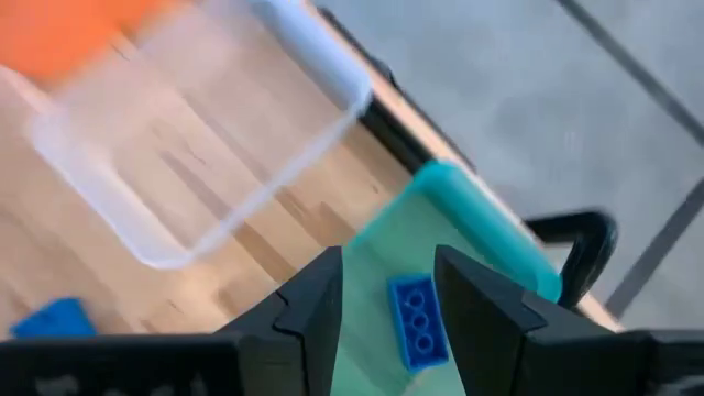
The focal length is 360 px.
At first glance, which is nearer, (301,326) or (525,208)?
(301,326)

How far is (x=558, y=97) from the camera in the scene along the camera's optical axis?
135.7 cm

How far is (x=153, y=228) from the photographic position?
27.2 centimetres

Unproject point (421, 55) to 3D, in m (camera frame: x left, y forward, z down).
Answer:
(-0.231, 1.307, -0.526)

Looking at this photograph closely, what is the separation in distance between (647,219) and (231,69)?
5.205ft

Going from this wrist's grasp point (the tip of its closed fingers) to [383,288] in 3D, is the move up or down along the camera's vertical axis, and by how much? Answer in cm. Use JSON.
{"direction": "down", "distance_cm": 5.5}

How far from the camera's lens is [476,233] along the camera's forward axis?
0.948 ft

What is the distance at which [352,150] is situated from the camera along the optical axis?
0.999 ft

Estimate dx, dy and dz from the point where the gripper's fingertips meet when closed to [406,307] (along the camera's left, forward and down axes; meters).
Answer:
(-0.023, 0.145, 0.060)

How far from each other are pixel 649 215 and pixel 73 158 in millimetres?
1694

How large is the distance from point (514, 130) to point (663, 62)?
0.774 m

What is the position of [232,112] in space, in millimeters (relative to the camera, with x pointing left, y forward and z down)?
(105, 294, -71)

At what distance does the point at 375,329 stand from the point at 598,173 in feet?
4.551

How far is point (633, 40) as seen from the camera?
1453mm

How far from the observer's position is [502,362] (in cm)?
6.6

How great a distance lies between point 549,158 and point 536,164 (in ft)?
0.201

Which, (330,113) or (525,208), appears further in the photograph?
(525,208)

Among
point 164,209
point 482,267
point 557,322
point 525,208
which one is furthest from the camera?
point 525,208

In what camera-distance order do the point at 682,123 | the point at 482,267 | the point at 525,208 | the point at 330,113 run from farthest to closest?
the point at 682,123 > the point at 525,208 > the point at 330,113 > the point at 482,267

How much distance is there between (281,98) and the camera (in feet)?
0.990

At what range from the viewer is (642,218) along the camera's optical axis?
1.326 meters

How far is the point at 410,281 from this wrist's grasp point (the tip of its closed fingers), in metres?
0.156

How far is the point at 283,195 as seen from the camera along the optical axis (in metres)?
0.291

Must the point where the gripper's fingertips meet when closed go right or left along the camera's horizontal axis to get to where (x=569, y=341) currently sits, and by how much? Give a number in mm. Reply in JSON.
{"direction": "right", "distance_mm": 18}

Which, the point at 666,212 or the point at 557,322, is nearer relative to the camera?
the point at 557,322

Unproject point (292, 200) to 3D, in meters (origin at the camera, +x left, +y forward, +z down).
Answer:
(0.055, 0.291, 0.002)
